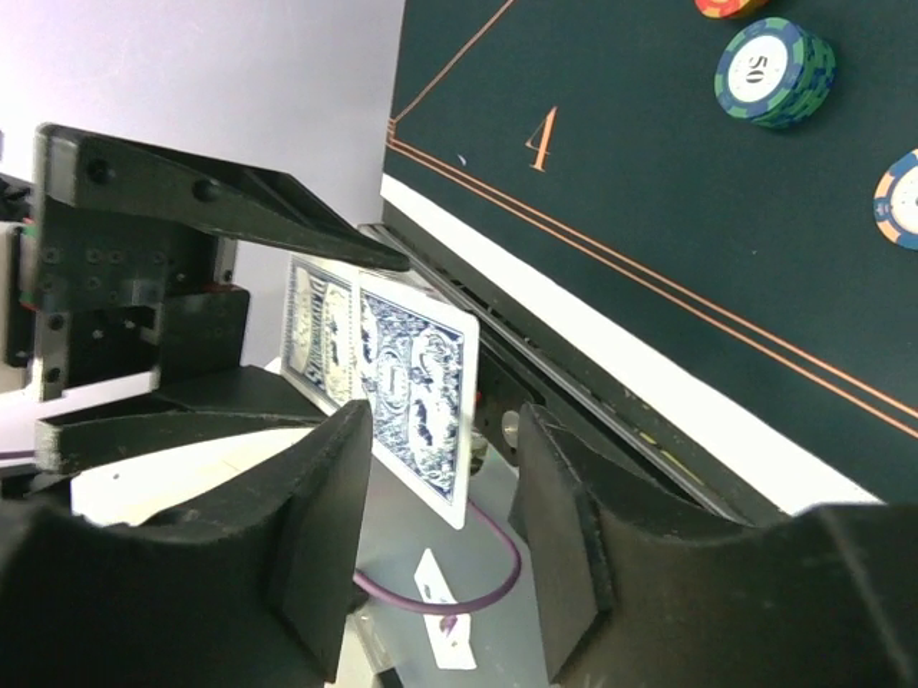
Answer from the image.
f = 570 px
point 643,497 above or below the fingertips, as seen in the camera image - Below.
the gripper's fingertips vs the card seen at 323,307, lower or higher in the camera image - Lower.
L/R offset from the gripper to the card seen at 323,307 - 0.05 m to the left.
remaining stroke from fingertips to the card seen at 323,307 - 0.07 m.
